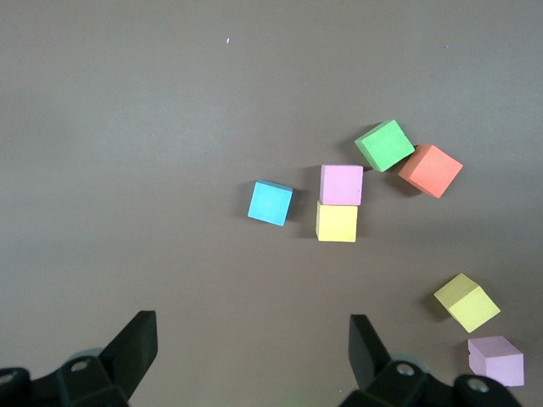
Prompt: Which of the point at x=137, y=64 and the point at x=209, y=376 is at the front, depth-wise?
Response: point at x=137, y=64

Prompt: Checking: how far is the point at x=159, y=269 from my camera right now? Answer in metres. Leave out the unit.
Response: 0.624

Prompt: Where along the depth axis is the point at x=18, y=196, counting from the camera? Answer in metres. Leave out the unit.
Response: 0.613

